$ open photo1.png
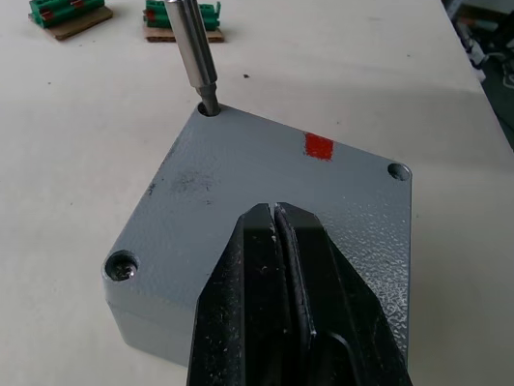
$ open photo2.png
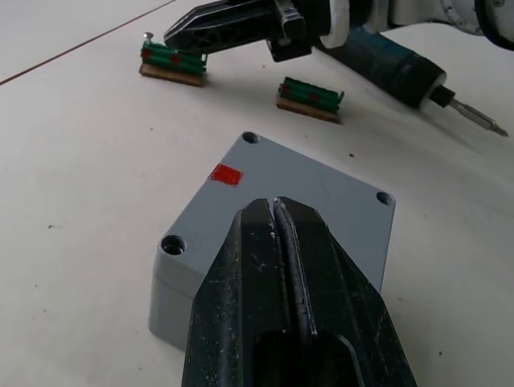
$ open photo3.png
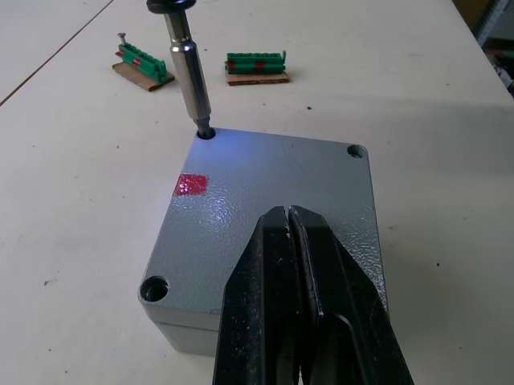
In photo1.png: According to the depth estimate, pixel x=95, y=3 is 9.1 in from the camera.
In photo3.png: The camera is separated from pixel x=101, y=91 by 9.2 in.
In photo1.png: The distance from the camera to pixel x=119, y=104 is 7.7 in.
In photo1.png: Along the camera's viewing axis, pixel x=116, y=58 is 8.5 in out.
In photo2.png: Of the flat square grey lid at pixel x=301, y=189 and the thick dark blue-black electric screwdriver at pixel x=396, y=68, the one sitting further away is the thick dark blue-black electric screwdriver.
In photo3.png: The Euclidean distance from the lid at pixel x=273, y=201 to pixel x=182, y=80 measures 2.1 in.
